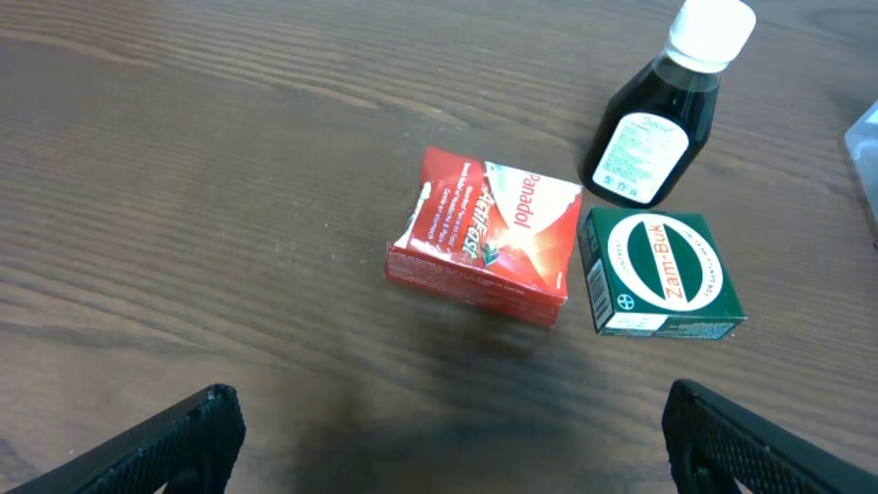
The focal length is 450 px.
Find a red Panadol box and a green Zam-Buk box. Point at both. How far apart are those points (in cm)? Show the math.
Red Panadol box: at (483, 247), depth ≈ 20.6 cm
Green Zam-Buk box: at (663, 295), depth ≈ 20.7 cm
Difference across the image ≈ 8.7 cm
Depth difference = 20.7 - 20.6 = 0.1 cm
Total distance = sqrt(difference across the image^2 + depth difference^2) = sqrt(8.7^2 + 0.1^2) = 8.7 cm
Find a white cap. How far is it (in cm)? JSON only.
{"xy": [715, 22], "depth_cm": 18.6}
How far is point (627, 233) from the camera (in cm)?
22.5
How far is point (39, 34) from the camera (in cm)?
31.9
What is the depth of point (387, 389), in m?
0.20
